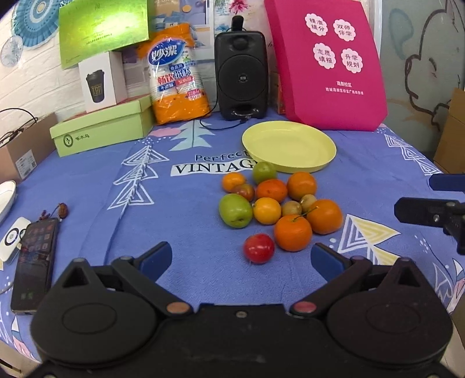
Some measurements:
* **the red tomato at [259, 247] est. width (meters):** 0.031
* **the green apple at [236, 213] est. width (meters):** 0.044
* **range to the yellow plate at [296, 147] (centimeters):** 42.5
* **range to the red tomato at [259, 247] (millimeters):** 211
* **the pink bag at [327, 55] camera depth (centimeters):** 42.9
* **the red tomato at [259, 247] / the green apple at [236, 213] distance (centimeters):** 5.7
